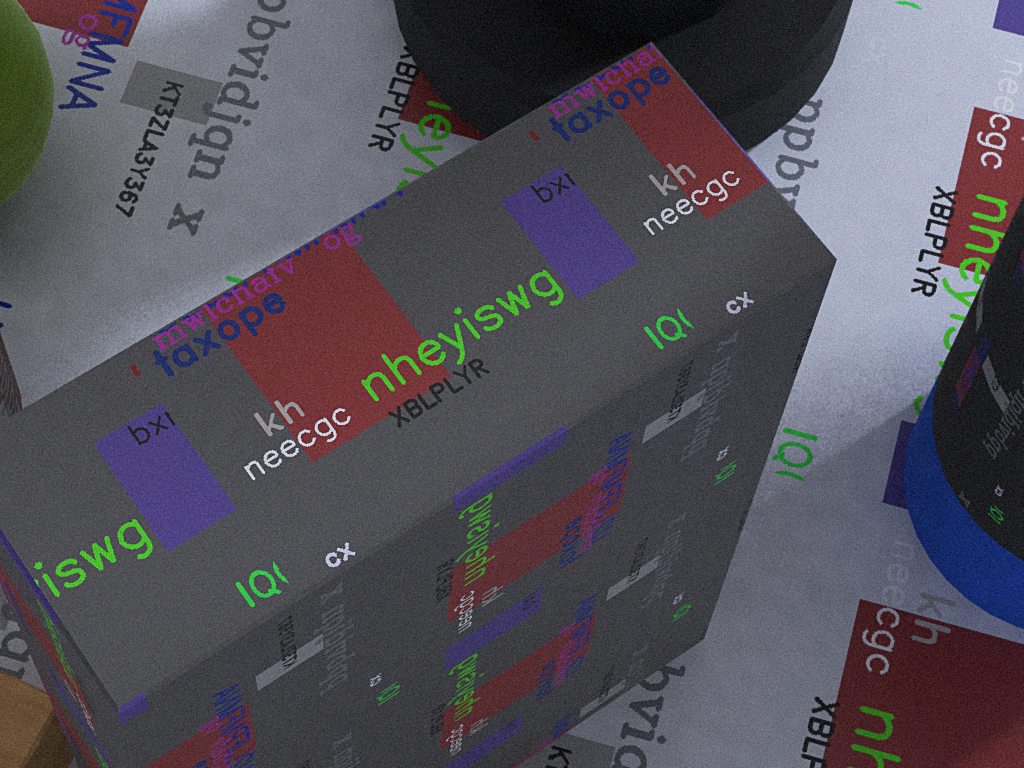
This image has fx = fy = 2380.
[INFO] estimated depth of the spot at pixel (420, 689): 510 mm.
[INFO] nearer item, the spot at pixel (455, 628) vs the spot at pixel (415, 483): The spot at pixel (415, 483).
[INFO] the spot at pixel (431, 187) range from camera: 451 mm.
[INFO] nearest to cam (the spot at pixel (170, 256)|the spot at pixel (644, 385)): The spot at pixel (644, 385).
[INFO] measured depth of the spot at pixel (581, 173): 454 mm.
